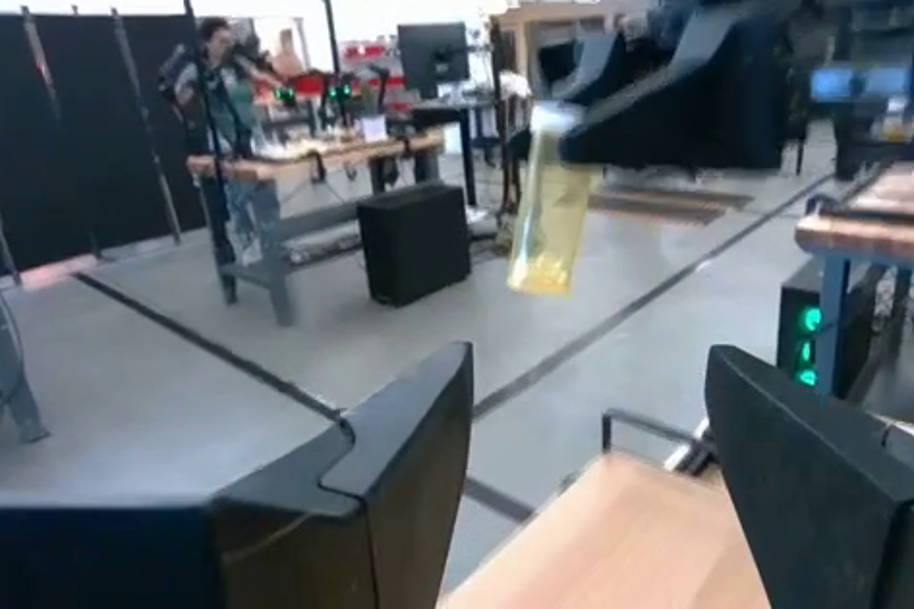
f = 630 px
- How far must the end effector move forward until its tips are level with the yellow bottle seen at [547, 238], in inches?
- Roughly 3.7 inches.
